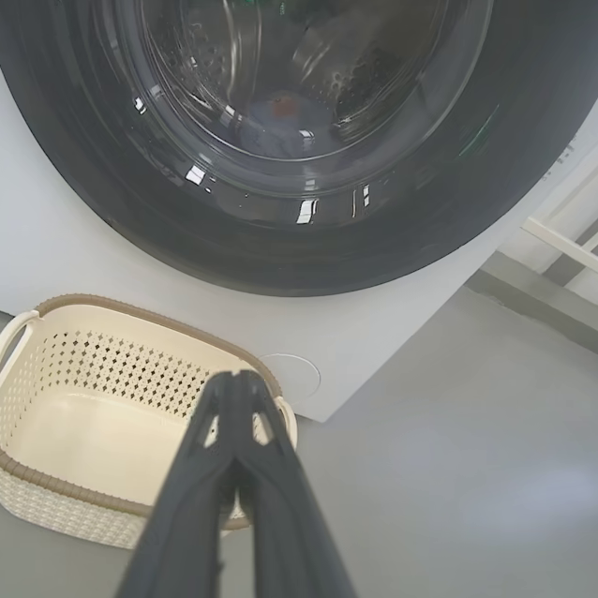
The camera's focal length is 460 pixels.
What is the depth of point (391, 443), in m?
0.738
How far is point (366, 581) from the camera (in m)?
0.540
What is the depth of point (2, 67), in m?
0.358
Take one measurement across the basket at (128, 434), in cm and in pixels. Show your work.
Physical span ≈ 23.7 cm
Edge pixels: (93, 541), (168, 319)
Span in the image = √((168 − 93)² + (541 − 319)²) = 234 px
